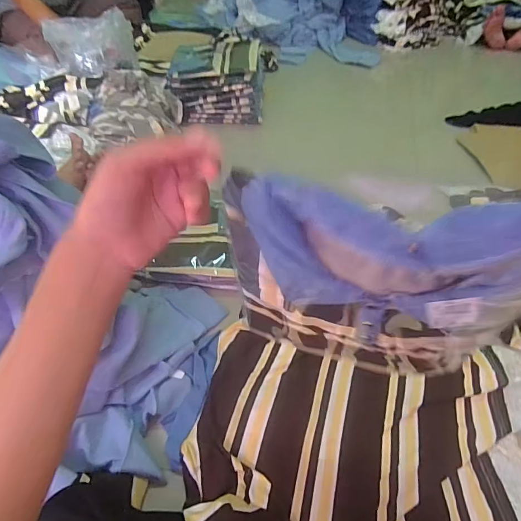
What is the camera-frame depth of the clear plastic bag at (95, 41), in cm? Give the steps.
Edges: (44, 40), (130, 23)
True size across the view ≈ 29.4 cm
Apparent size = √((130 − 44)² + (40 − 23)²) = 88 px
Focal length ≈ 400 px
Distance = focal length × true size / apparent size = 400 × 29.4 / 88 = 133.6 cm
